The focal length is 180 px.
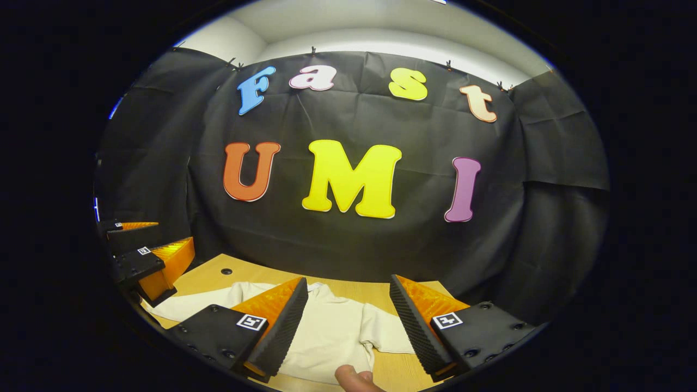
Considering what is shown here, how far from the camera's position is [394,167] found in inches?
24.99

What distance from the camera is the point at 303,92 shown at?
634mm

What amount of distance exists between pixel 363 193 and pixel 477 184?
20.34 inches

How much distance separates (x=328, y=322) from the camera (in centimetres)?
40.3

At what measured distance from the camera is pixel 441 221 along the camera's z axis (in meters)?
0.642

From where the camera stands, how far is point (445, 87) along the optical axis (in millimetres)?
616

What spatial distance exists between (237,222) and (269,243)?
19.1cm

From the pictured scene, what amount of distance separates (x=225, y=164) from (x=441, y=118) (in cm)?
102.6

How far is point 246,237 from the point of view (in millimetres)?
688

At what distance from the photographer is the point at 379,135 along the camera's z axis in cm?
63.7

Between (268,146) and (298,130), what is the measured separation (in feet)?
0.491

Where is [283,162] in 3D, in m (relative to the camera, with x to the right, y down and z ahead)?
(-0.267, -0.175, 0.658)

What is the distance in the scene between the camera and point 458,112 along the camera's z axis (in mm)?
614

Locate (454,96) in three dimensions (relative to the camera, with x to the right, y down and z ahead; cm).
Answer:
(53.6, -60.4, 61.2)

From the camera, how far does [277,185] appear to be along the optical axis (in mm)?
663

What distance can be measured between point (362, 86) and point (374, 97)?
91 millimetres

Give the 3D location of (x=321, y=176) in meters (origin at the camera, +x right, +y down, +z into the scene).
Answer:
(-0.107, -0.102, 0.649)

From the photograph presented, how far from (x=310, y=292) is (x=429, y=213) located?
1.882 ft
